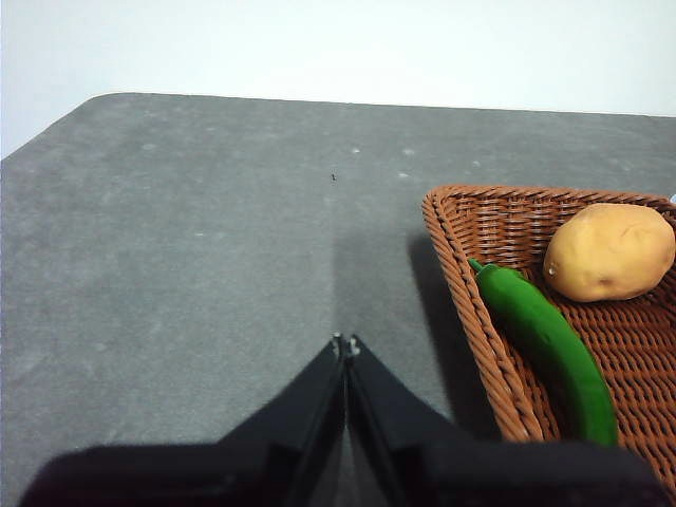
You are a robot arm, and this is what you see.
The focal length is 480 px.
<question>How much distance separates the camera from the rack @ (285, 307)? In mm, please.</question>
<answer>I don't see the rack anywhere in the frame.</answer>
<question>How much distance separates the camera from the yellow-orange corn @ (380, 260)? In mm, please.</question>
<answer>This photo doesn't show any yellow-orange corn.</answer>
<question>Where in the image can you see the pepper?</question>
<answer>(544, 342)</answer>
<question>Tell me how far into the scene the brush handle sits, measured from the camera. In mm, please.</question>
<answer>The camera can't see the brush handle from here.</answer>
<question>So how far away from us is the basket @ (454, 265) in this picture? In mm, please.</question>
<answer>270mm</answer>
<question>How far from the spot at pixel (526, 284) is the spot at pixel (559, 429)? In mm, please.</question>
<answer>85mm</answer>
